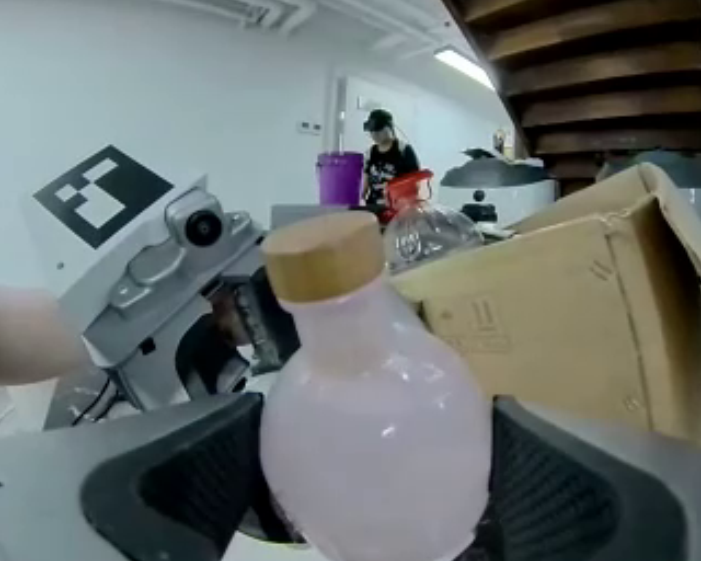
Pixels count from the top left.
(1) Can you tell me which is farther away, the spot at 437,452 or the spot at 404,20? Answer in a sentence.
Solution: The spot at 404,20 is the more distant one.
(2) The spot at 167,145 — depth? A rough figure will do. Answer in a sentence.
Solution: Its depth is about 7 ft.
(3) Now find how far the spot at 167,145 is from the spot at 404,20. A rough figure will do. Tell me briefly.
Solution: ~7 ft
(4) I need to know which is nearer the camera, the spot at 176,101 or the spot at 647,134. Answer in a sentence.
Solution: Pretty sure it's the spot at 647,134.
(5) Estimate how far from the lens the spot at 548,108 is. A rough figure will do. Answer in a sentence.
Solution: That's 6 ft.
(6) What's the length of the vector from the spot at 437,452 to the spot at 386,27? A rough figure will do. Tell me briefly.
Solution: Approximately 10 ft.
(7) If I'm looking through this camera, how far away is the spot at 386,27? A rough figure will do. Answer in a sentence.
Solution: It's 8 ft away.
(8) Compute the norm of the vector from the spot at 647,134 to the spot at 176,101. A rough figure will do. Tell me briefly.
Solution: approx 11 ft
